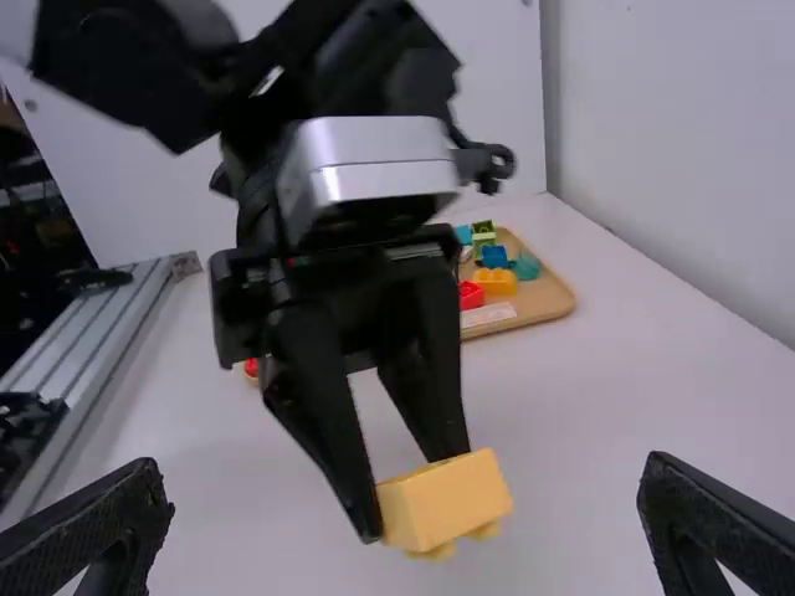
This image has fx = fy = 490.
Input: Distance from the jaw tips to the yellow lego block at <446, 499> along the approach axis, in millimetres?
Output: 30
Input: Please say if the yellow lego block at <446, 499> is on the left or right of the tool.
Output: right
